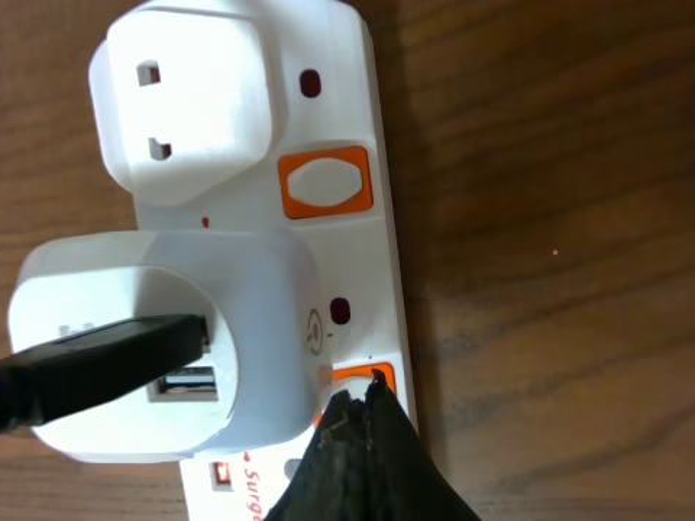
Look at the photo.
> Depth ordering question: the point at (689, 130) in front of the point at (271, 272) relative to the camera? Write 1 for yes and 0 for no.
0
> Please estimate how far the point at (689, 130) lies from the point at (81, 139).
0.176 m
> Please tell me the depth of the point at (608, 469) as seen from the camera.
0.129 m
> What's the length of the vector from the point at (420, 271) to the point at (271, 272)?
0.057 m
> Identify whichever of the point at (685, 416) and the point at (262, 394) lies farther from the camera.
The point at (685, 416)
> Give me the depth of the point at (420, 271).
0.133 m
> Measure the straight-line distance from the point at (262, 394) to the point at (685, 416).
0.112 m
